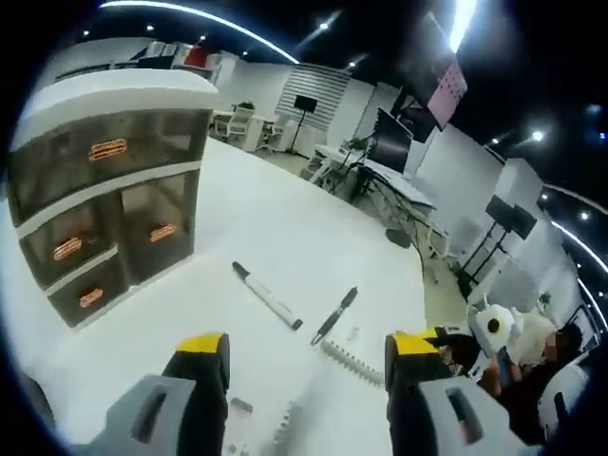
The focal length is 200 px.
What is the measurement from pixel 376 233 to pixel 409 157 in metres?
4.31

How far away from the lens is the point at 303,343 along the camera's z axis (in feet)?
0.75

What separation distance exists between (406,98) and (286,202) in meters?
0.75

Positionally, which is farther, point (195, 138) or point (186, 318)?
point (186, 318)

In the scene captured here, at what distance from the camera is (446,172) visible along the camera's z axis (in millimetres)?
3476

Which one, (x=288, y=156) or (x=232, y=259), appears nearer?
(x=232, y=259)

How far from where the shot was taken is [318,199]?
24.91 inches

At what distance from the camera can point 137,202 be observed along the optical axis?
14.1cm

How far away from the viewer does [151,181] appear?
0.15m

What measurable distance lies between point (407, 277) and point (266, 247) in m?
0.34

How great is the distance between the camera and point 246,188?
0.51 metres

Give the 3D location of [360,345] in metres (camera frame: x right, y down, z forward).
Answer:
(0.071, 0.139, 0.239)

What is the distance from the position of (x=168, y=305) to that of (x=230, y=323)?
82 millimetres

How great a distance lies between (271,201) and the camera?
0.50m

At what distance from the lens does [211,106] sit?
0.515 feet

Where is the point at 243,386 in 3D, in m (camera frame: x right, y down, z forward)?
(-0.062, 0.140, 0.151)

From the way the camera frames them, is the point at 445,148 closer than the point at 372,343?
No

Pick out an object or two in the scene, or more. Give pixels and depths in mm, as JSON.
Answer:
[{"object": "black pen", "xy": [334, 315], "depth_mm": 269}, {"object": "white desk", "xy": [275, 228], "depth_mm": 410}, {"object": "black cap", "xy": [240, 270], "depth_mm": 276}, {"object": "spiral-bound white notebook", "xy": [350, 361], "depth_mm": 214}]
